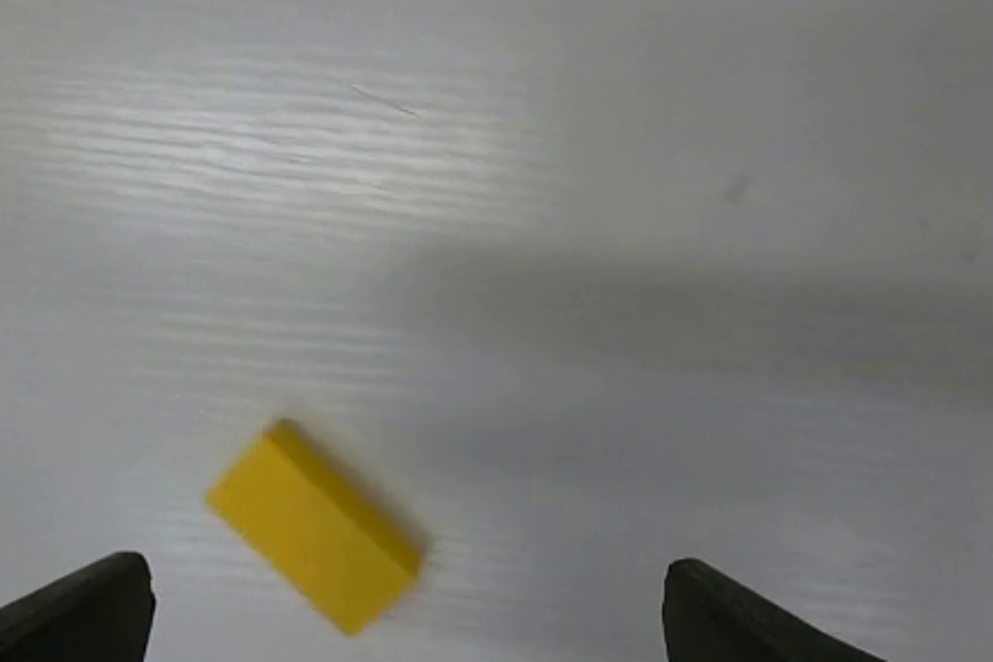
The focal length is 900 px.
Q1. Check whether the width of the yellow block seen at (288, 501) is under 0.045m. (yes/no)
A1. Yes

